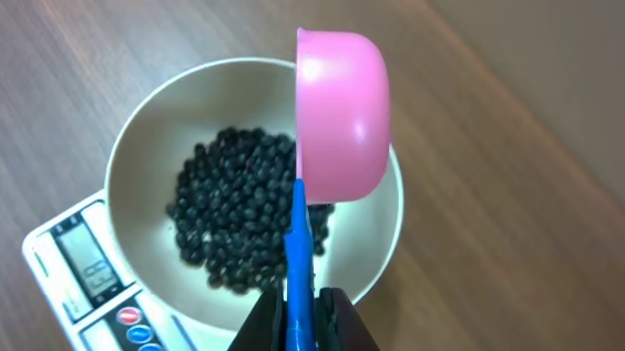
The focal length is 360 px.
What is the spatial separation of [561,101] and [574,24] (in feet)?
0.257

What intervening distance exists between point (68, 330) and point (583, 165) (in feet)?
1.639

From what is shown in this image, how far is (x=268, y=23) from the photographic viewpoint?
37.8 centimetres

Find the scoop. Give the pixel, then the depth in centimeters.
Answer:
(341, 107), 12.8 centimeters

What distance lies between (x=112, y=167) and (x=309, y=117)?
123 mm

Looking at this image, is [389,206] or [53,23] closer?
[389,206]

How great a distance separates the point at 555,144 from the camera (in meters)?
0.399

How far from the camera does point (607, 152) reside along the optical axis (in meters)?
0.372

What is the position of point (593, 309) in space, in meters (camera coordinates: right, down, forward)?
(0.260, 0.124, 0.334)

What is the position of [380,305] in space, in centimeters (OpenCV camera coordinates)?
(5.6, 10.6, 29.5)

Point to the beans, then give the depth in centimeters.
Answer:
(233,219), 24.5 centimeters

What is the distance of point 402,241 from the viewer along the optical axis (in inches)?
12.58

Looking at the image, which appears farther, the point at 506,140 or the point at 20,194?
the point at 506,140

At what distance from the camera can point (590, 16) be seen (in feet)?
1.066

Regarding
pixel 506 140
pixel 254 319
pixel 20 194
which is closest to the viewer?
pixel 254 319

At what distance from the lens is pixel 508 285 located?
32.5 cm

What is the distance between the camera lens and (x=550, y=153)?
392 millimetres

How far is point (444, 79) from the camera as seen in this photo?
400 mm

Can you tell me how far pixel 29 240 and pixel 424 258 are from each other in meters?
0.307
